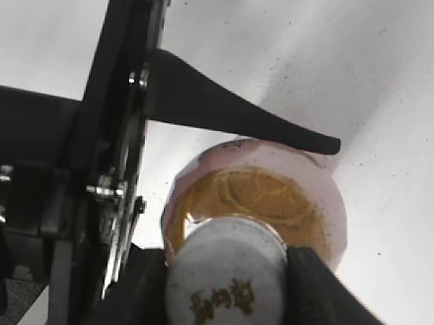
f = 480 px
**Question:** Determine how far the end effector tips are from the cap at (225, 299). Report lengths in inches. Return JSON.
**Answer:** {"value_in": 0.6}

